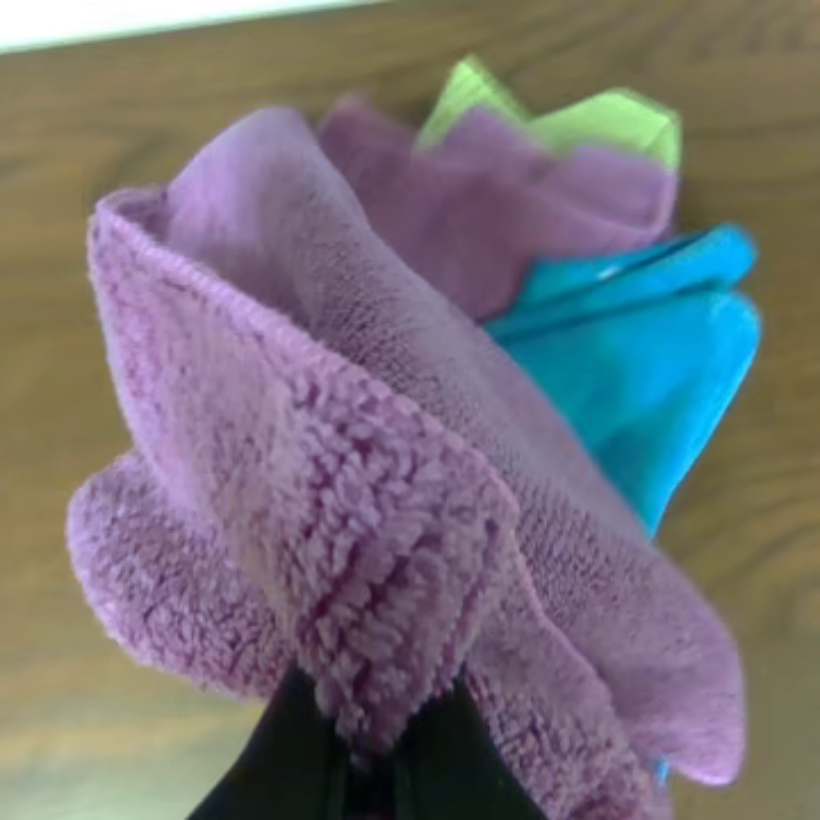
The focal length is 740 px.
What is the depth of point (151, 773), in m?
0.301
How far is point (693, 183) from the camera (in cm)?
36.6
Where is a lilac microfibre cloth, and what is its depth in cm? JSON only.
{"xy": [481, 206], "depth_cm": 33.7}
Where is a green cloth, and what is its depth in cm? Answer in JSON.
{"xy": [618, 121], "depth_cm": 34.9}
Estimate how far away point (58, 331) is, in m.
0.343
